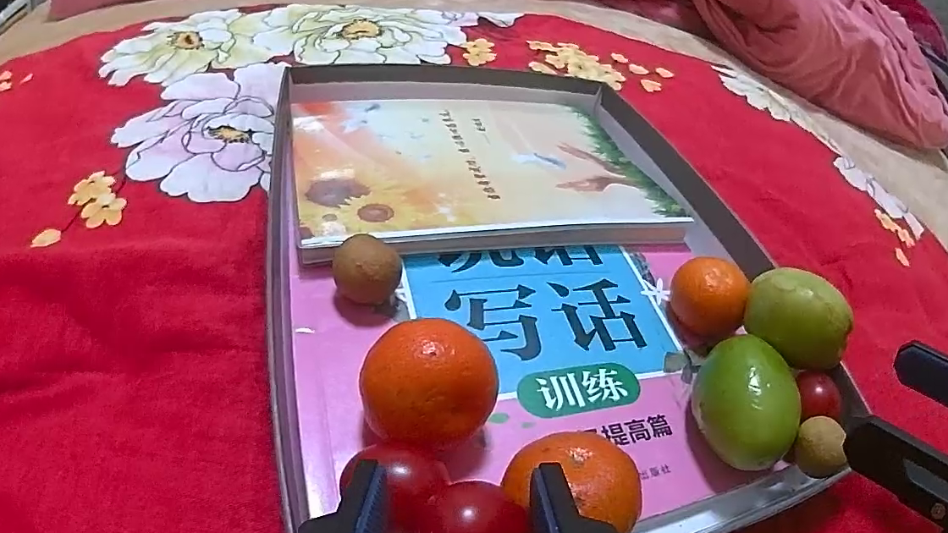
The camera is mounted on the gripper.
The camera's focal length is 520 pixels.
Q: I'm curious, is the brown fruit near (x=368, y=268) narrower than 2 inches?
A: Yes
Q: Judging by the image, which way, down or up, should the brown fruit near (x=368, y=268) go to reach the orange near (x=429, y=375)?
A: Down
